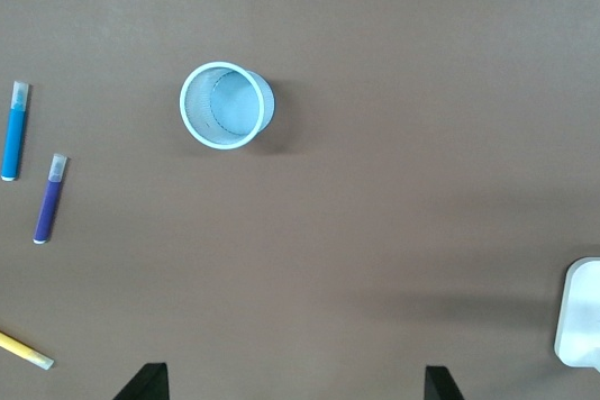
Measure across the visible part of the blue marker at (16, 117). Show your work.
Actual size ≈ 13.1 cm
Edge pixels: (8, 180), (21, 82)
Size in the image = sqrt((21 - 8)^2 + (180 - 82)^2) = 99 px
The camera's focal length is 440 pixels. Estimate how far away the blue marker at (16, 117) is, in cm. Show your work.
Depth = focal length * actual size / size in the image = 440 * 13.1 / 99 = 58.2 cm
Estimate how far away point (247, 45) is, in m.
0.534
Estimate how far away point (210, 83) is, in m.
0.522
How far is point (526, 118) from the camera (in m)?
0.553
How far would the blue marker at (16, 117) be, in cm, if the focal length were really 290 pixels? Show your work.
Depth = focal length * actual size / size in the image = 290 * 13.1 / 99 = 38.4 cm
